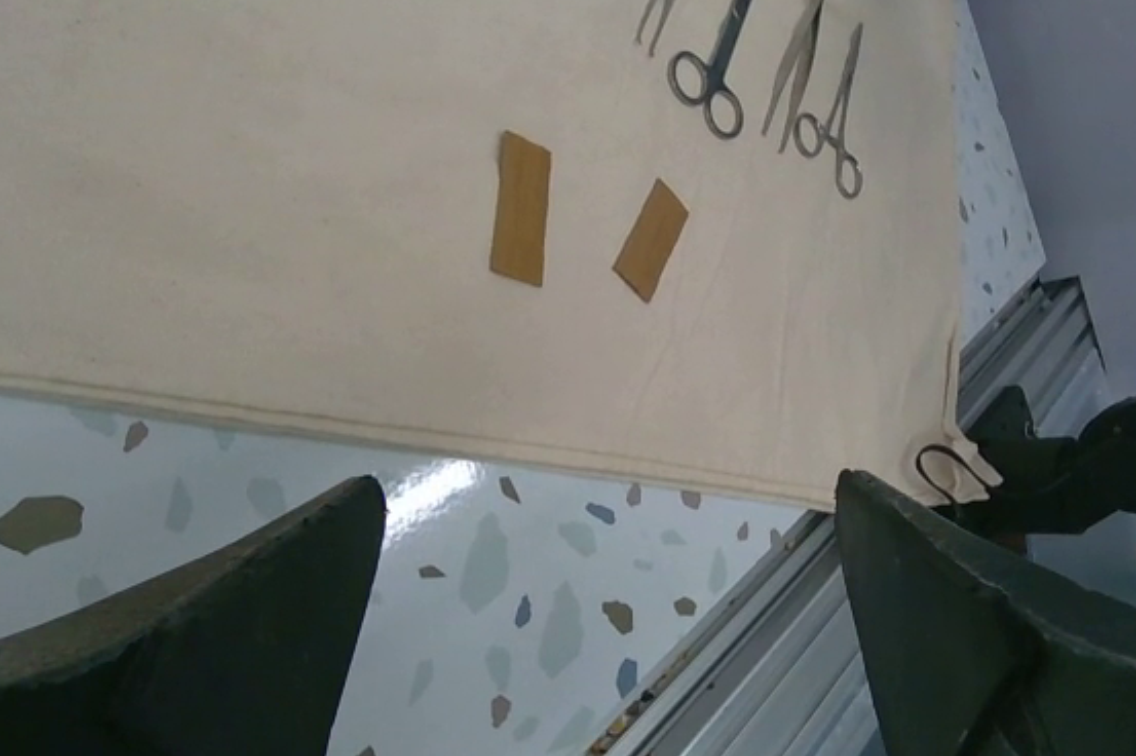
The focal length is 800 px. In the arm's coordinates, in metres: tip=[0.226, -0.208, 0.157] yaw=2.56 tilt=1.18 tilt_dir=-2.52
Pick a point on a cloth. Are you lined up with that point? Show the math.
Cloth: pixel (263, 62)
Where the gripper would land if lowered vertically: (323, 495)
Offset right in the picture ≈ -0.032 m
Offset up in the picture ≈ 0.138 m
Picture right, in the arm's axes = (cos(yaw), sin(yaw)) = (cos(2.56), sin(2.56)) = (-0.836, 0.549)
Picture up, in the arm's axes = (-sin(yaw), cos(yaw)) = (-0.549, -0.836)
Move = offset right * picture right + offset up * picture up = -0.032 * (-0.836, 0.549) + 0.138 * (-0.549, -0.836) = (-0.049, -0.133) m
Target = tip + move = (0.226, -0.208) + (-0.049, -0.133) = (0.177, -0.341) m
Distance to move = sqrt((-0.049)^2 + (-0.133)^2) = 0.142 m
Lined up (within 0.02 m)? 0.142 >= 0.02, so no
